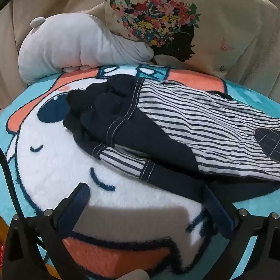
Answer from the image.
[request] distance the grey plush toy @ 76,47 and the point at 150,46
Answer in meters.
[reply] 0.167
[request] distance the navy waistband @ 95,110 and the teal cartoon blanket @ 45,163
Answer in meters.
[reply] 0.086
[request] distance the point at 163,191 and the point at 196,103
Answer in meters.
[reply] 0.117
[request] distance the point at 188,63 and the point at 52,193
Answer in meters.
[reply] 0.326
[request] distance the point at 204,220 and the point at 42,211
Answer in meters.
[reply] 0.150
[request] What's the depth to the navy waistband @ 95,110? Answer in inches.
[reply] 4.7
